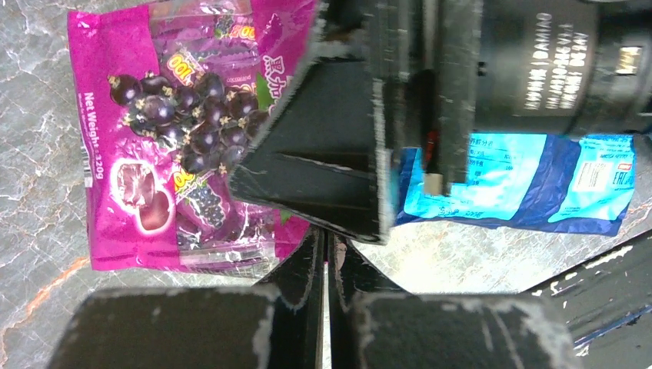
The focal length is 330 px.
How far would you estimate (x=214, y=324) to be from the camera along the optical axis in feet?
0.10

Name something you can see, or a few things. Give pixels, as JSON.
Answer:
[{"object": "purple candy bag", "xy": [169, 147]}]

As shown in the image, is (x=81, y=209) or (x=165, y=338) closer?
(x=165, y=338)

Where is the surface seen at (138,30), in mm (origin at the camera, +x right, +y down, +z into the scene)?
(-95, -77, 163)

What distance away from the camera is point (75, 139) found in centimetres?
21.7

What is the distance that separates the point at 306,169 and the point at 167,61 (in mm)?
101

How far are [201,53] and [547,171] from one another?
0.719 feet

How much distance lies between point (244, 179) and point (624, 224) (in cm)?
31.9

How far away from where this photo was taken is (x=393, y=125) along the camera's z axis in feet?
0.33

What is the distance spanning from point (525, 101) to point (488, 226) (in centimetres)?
17.1

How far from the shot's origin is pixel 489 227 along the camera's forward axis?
0.837ft

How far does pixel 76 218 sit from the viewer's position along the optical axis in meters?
0.22

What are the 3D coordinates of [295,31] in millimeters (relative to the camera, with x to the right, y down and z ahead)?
(-19, -80, 172)

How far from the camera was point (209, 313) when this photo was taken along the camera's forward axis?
3.2cm

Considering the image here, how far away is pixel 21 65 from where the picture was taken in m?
0.21

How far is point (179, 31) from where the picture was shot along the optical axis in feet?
0.54

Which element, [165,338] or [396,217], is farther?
[396,217]

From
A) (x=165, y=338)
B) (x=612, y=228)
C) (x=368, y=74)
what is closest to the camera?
(x=165, y=338)
